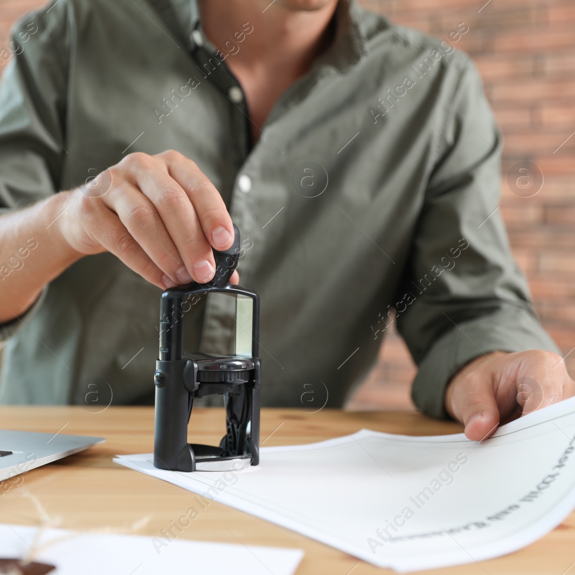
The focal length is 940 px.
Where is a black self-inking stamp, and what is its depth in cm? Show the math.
Pixel: (207, 378)
Edges: (200, 469), (235, 228)
Apparent size = sqrt((235 - 200)^2 + (469 - 228)^2) = 244 px
Real size: about 17.2 cm
Distance from the camera = focal length * real size / apparent size = 940 * 17.2 / 244 = 66.3 cm
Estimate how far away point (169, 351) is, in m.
0.658
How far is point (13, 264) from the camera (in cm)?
92.3
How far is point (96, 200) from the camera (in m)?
0.729
